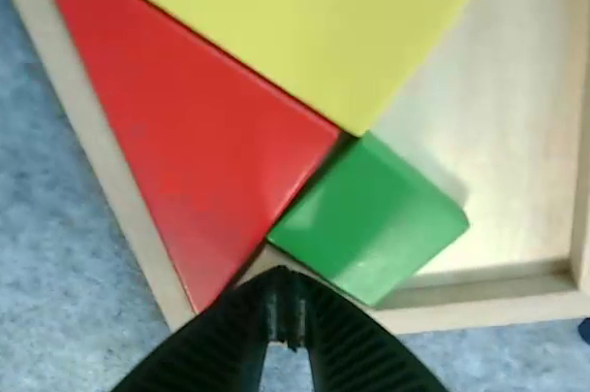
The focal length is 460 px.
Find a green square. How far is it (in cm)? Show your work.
Location: (374, 221)
Edge pixels: (326, 278), (420, 172)
Span in the image = sqrt((420 - 326)**2 + (278 - 172)**2) = 142 px
True span ~ 3.5 cm
Depth = focal length * true span / span in the image = 460 * 3.5 / 142 = 11.3 cm
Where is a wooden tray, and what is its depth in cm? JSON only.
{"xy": [586, 154], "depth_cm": 10.0}
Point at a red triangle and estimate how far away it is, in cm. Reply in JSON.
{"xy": [183, 154], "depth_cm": 10.3}
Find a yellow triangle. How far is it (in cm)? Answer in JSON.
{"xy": [317, 8], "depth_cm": 8.6}
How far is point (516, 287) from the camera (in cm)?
12.1
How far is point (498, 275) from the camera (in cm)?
12.4
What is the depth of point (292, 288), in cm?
11.3
